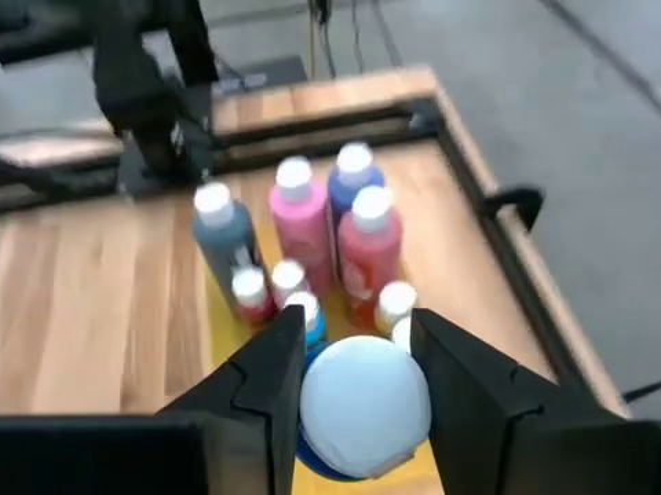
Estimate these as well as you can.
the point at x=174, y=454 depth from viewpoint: 35 millimetres
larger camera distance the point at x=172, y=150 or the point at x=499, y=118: the point at x=499, y=118
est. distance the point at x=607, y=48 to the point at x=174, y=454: 2866 millimetres
